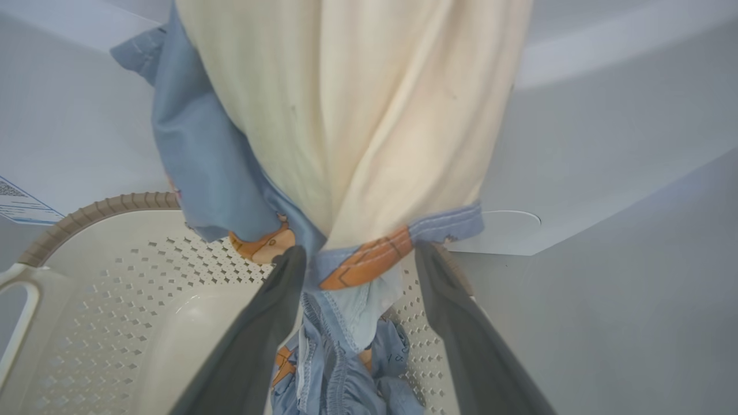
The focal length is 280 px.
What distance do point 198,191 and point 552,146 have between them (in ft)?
0.661

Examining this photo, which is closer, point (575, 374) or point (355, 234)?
point (355, 234)

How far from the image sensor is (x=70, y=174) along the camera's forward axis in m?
0.217

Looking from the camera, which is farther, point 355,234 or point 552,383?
point 552,383

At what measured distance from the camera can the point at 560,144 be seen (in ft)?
0.590

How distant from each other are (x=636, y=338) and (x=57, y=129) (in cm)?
62.6

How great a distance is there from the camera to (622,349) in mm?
341

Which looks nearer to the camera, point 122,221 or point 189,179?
point 189,179

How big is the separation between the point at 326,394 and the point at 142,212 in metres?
0.186

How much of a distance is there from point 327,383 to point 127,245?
18.3 centimetres

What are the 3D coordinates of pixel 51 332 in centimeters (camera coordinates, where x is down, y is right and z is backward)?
(8.7, -20.5, -17.2)

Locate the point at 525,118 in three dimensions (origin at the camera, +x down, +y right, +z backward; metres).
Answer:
(-0.047, 0.092, -0.162)

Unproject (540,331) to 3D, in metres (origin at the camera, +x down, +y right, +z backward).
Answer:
(0.160, 0.210, -0.334)

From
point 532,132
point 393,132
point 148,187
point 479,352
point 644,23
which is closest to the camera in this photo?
point 479,352

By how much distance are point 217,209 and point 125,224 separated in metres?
0.152

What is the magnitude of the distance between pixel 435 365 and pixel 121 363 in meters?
0.263

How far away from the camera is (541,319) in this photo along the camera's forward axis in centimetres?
34.3

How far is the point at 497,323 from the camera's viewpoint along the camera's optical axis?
0.332 metres

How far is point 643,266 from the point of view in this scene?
411 mm

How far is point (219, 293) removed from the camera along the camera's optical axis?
0.298m

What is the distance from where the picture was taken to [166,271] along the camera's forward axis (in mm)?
257

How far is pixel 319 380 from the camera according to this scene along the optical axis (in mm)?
204

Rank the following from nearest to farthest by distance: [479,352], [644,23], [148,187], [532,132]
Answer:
[479,352] → [644,23] → [532,132] → [148,187]
